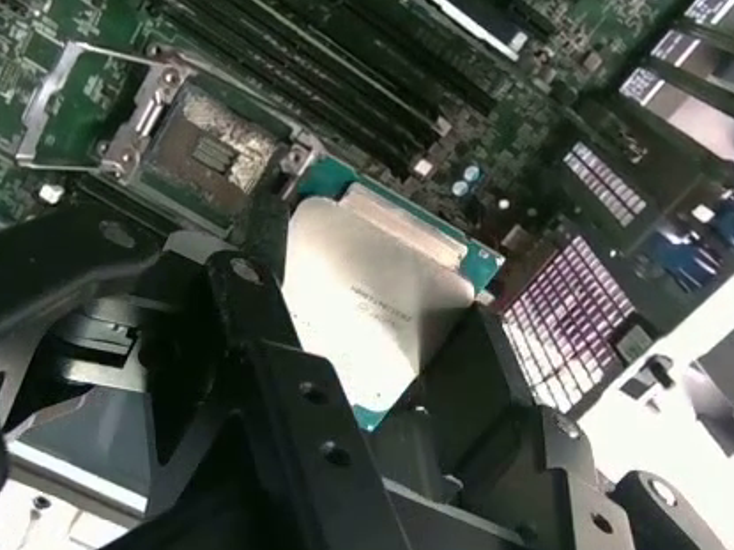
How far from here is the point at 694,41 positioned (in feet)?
1.148

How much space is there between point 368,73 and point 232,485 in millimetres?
289

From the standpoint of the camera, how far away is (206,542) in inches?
2.67

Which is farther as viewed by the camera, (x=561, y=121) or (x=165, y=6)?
(x=561, y=121)

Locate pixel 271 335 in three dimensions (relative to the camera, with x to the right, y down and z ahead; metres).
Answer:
(-0.013, 0.008, 0.097)

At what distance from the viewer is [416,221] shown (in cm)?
14.4

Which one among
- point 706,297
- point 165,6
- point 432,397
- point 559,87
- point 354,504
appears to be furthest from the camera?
point 559,87

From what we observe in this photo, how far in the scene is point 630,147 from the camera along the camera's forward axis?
30.7 cm

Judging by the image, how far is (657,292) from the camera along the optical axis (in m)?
0.271

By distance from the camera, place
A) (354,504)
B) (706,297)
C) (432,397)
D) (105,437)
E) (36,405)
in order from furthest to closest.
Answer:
(105,437) → (706,297) → (432,397) → (36,405) → (354,504)

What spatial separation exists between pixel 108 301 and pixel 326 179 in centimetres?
5.4

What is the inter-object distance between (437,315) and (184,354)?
0.200ft

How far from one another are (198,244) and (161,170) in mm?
251

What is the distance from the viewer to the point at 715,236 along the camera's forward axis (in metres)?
0.262

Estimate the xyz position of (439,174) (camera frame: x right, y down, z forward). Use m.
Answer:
(0.037, -0.052, 0.371)

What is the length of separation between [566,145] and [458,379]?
250 millimetres

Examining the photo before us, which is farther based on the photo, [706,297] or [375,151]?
[375,151]

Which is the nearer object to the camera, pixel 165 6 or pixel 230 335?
pixel 230 335

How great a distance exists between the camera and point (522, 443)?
0.385 ft

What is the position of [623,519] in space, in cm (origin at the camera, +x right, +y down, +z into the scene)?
(3.6, 3.4, 9.7)

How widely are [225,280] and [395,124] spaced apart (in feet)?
0.862

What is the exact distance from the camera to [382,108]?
349mm

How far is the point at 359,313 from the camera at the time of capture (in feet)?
0.485
